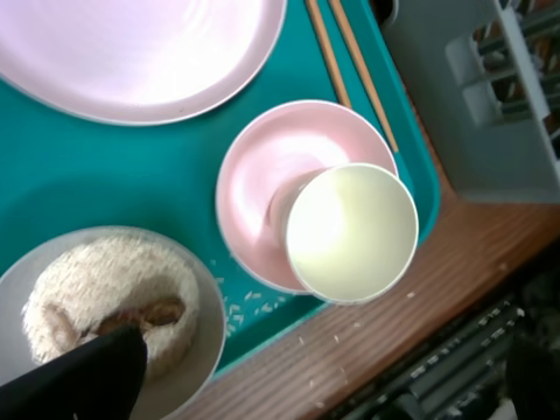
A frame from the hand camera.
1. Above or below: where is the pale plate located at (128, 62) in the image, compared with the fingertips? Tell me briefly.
The pale plate located at (128, 62) appears above the fingertips in the image.
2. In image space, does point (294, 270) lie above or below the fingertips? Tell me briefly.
Point (294, 270) appears above the fingertips in the image.
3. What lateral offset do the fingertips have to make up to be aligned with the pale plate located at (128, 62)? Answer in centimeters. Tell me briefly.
From here, 12.2 cm left.
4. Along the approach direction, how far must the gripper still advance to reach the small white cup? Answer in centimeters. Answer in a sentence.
The small white cup is 13.3 cm ahead.
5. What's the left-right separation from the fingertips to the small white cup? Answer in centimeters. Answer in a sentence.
My estimate is 2.5 cm right.
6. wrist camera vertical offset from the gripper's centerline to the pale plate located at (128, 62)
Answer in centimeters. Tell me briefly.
5.2 cm up relative to the gripper axis.
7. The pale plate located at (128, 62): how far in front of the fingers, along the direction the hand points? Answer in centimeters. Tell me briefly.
About 17.8 cm along the axis.
